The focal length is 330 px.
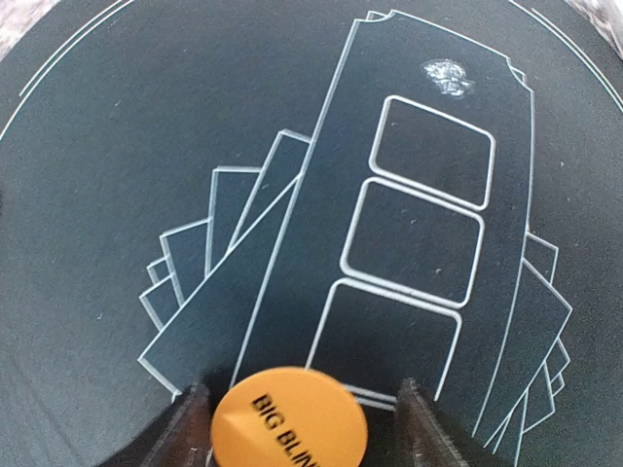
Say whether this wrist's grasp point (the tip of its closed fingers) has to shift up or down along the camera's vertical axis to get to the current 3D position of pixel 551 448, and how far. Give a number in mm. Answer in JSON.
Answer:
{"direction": "down", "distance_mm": 36}

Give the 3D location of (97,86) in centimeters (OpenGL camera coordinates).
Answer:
(-8.8, 6.4, -11.5)

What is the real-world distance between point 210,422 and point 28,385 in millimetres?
81

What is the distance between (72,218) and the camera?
4.12 inches

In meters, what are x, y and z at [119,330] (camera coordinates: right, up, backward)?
(-0.062, -0.033, -0.098)

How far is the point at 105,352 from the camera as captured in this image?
9.7 cm

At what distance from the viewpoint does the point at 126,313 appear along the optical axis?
3.91 inches

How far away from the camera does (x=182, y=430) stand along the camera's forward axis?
7.0 centimetres

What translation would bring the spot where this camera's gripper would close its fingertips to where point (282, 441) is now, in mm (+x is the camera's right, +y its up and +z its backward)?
(-6, -6, 12)

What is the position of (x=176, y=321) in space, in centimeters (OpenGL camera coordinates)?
(-4.0, -2.8, -9.9)

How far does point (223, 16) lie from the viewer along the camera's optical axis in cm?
12.2

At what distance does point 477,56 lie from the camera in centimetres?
12.1

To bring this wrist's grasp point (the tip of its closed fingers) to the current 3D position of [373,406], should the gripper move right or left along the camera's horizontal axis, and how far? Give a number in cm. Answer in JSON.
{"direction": "right", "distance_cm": 2.2}

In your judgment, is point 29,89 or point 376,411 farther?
point 29,89

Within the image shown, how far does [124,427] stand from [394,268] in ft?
0.357

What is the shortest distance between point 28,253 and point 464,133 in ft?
0.582

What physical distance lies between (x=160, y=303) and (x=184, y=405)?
0.036m

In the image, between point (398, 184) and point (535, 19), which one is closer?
point (398, 184)

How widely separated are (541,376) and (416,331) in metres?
0.060

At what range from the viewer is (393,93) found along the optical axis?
115mm

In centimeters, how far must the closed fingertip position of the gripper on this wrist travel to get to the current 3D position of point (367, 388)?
2.1

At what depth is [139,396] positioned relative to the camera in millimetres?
94

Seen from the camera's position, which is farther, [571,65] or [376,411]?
[571,65]

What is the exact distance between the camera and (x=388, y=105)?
0.114 metres

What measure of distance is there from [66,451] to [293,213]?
0.129 m
